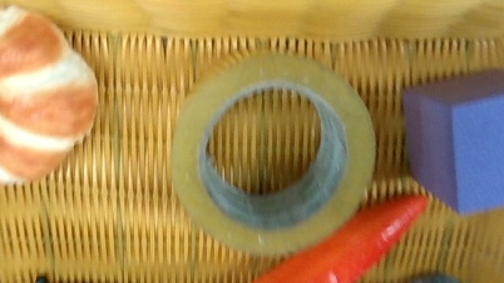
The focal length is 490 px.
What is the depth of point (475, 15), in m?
0.262
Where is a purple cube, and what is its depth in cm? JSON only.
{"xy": [489, 132], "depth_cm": 24.6}
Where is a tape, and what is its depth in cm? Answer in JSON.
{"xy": [285, 222], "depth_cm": 28.1}
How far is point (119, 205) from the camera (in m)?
0.318
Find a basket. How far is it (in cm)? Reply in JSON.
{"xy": [154, 21], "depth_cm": 27.6}
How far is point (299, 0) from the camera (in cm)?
24.6
